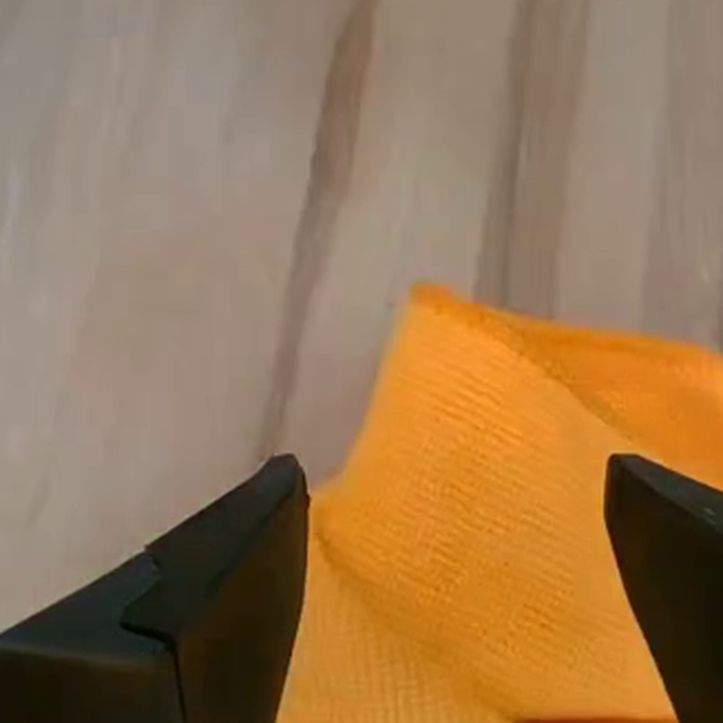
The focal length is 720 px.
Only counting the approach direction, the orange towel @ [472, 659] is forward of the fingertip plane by 27mm.
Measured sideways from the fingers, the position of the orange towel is 8mm to the right.
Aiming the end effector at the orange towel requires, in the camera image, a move down.
